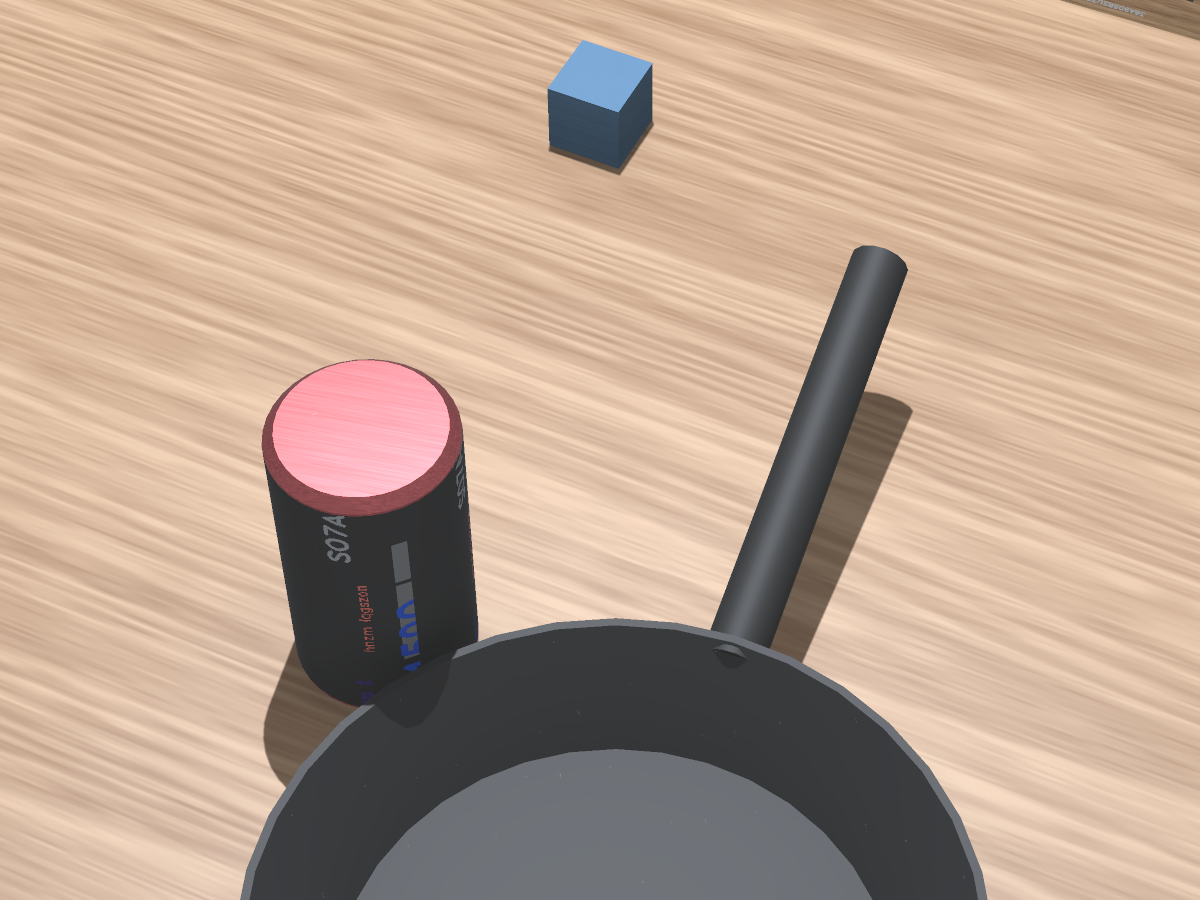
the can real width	6.4 cm
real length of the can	11.4 cm
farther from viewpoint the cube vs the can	the cube
